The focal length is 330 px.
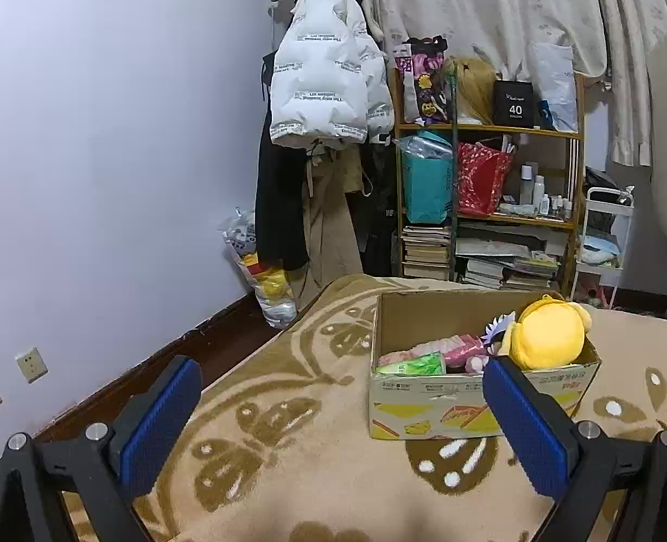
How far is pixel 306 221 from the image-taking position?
1.225m

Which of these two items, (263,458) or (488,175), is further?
(488,175)

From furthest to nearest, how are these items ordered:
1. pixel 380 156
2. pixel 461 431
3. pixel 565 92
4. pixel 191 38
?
pixel 380 156, pixel 191 38, pixel 565 92, pixel 461 431

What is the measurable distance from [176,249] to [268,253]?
340mm

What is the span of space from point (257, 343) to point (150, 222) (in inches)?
25.68

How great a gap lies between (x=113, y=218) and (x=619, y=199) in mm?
1674

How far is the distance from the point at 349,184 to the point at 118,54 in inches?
38.44

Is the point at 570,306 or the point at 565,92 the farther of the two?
the point at 565,92

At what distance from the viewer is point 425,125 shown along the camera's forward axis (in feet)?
3.526

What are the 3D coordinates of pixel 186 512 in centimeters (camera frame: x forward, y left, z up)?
(25.5, 15.4, -25.2)

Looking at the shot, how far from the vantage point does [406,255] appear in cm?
127.8

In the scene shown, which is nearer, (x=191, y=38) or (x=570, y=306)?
(x=570, y=306)

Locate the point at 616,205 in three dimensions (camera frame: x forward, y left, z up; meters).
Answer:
(0.813, -0.953, 0.214)

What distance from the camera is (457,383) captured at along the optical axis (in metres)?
0.276

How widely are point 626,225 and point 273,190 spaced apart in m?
1.414

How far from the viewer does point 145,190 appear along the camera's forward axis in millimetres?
964

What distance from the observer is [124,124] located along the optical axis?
0.838m

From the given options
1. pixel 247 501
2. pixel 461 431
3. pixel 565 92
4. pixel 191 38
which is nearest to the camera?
pixel 247 501

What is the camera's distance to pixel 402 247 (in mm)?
1271

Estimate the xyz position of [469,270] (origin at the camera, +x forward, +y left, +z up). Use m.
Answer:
(1.223, -0.524, 0.000)

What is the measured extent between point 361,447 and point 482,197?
3.343 ft

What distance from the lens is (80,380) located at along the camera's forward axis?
0.822m

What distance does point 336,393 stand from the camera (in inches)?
16.34
